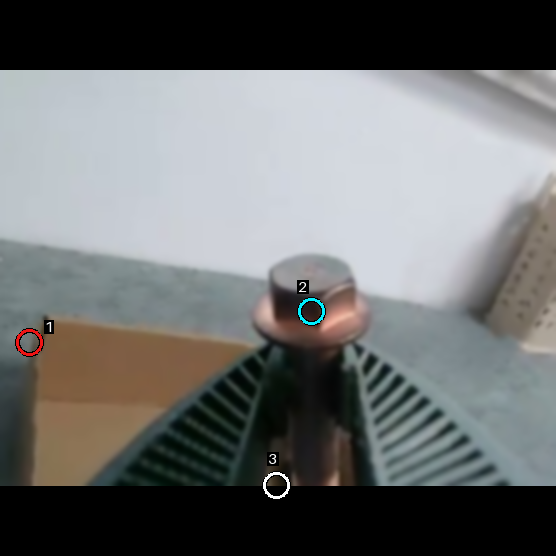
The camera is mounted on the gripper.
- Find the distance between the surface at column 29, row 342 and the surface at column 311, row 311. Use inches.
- 12.3 in
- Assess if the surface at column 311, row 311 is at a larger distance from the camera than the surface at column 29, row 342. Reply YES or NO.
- NO
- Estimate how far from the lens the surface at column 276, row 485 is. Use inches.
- 13.6 in
